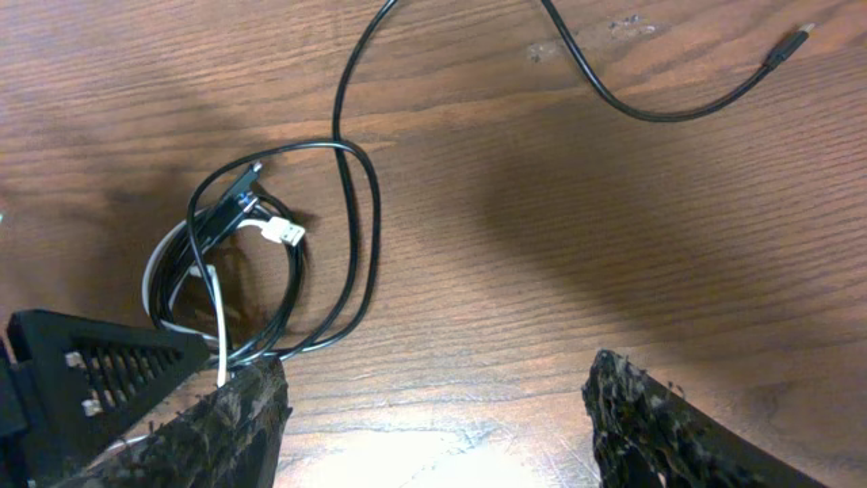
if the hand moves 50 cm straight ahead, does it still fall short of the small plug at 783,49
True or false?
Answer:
False
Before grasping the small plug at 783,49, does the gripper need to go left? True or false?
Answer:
False
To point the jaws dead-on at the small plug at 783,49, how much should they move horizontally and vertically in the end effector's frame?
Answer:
21.5 cm to the right, 6.8 cm up
